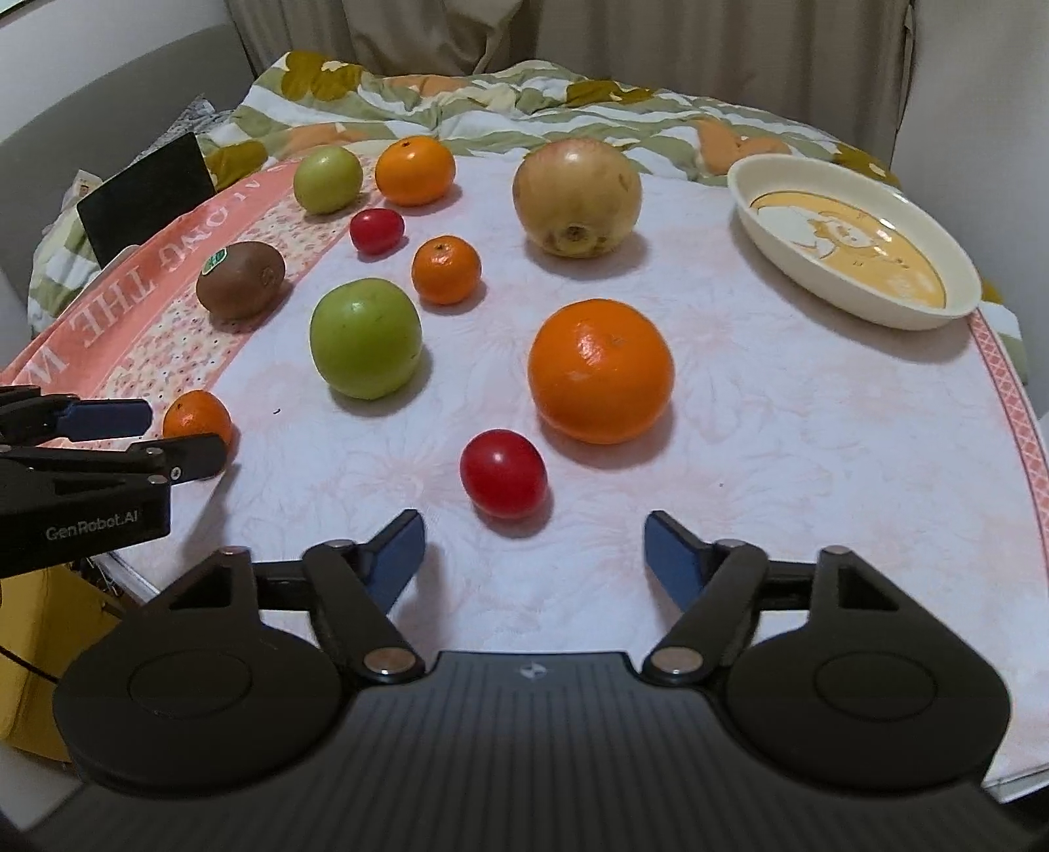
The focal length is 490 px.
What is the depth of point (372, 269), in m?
0.285
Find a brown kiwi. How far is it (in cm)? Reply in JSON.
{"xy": [242, 279], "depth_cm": 24.0}
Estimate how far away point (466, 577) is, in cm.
16.4
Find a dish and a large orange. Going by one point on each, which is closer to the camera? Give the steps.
Dish: at (861, 246), depth ~ 28.8 cm
Large orange: at (598, 359), depth ~ 17.4 cm
Compare the depths: 17.4 < 28.8
Answer: large orange
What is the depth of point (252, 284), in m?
0.244
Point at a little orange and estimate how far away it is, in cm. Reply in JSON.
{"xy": [417, 167], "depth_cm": 30.7}
